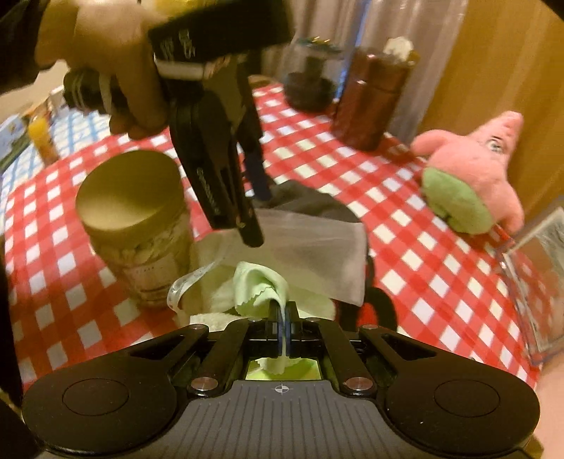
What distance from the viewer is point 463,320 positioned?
284mm

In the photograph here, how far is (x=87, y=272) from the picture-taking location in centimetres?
25.6

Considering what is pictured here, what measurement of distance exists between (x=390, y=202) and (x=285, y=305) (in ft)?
1.098

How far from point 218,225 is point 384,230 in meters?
0.274

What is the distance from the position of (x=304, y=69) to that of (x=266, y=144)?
0.756 ft

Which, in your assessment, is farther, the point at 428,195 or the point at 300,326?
the point at 428,195

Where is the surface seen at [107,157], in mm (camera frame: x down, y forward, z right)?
(-151, 373, -304)

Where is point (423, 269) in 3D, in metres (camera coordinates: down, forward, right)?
(0.035, 0.326, 0.197)

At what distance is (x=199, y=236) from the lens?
0.318m

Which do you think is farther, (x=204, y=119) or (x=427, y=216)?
(x=427, y=216)

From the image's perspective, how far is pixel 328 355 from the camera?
0.075m

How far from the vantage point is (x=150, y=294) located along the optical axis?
22.9 cm

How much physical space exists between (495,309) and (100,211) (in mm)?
495

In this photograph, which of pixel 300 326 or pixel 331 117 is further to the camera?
pixel 331 117

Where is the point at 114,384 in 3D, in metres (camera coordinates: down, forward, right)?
(0.037, 0.052, -0.044)

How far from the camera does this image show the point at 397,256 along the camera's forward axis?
1.094ft

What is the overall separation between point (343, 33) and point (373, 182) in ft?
4.529

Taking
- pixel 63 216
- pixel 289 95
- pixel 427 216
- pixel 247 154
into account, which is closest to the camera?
pixel 247 154

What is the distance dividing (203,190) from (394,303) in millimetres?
254

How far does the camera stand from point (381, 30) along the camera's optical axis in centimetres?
103.0

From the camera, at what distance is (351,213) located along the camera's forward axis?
1.051ft

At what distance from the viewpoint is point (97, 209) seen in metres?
0.152

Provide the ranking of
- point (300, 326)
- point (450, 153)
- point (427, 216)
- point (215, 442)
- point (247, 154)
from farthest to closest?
point (427, 216) → point (450, 153) → point (247, 154) → point (300, 326) → point (215, 442)
